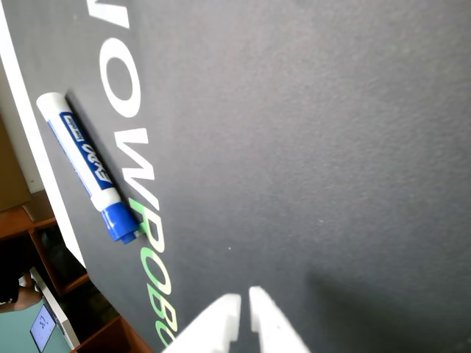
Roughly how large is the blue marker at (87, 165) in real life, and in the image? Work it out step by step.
Physical size ≈ 11.9 cm
Edges: (47, 94), (130, 241)
Size in the image = √((130 - 47)² + (241 - 94)²) = 169 px
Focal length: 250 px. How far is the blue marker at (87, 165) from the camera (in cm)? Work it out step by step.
Distance = focal length × physical size / size in the image = 250 × 11.9 / 169 = 17.6 cm
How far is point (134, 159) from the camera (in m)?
0.15
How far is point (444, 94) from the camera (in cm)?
5.3
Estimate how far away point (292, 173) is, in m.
0.08
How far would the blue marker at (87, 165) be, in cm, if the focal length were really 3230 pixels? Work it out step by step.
Distance = focal length × physical size / size in the image = 3230 × 11.9 / 169 = 227.4 cm
